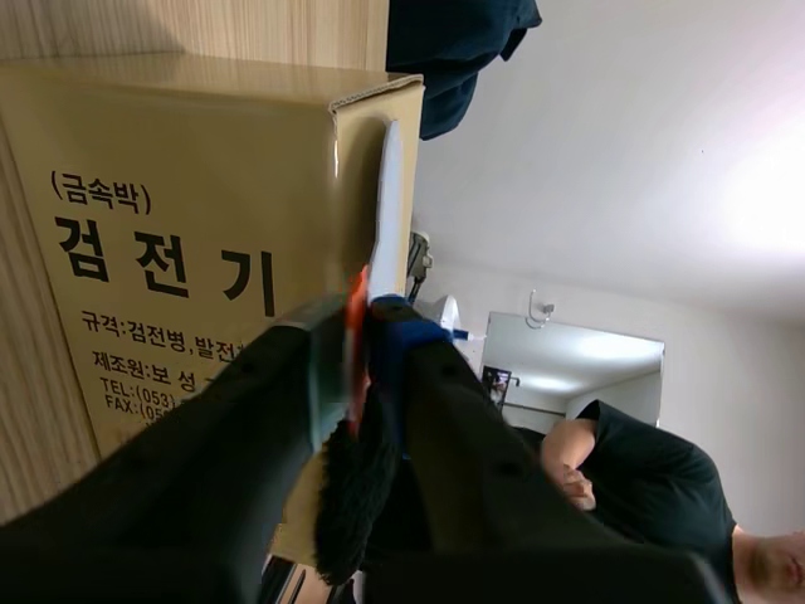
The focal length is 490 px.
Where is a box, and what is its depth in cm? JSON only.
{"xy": [203, 188], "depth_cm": 13.1}
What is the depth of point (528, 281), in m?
2.568
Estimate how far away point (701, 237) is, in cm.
177.2
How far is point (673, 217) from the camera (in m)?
1.710
